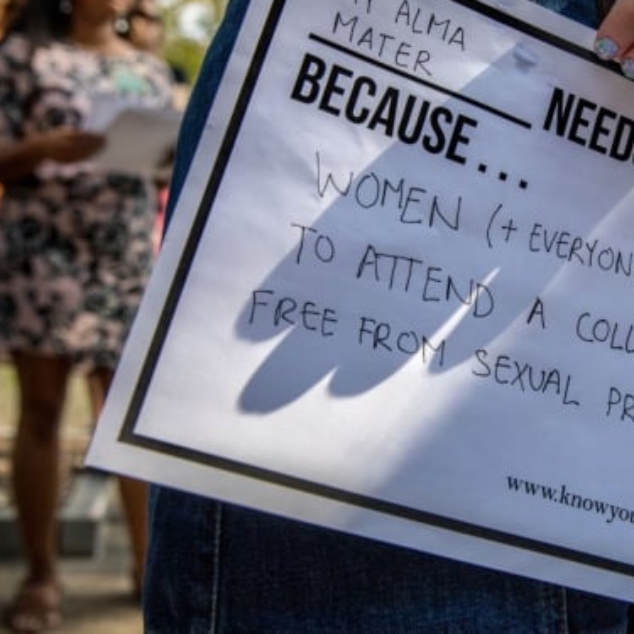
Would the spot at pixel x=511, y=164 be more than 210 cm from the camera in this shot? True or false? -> False
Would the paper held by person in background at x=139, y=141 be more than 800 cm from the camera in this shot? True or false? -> False
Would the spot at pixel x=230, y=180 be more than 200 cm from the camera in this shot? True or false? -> False
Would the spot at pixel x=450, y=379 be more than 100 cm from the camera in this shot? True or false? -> True
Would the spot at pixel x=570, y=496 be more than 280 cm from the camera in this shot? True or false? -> False
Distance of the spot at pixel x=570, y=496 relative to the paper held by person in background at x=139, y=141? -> ~100.7 in
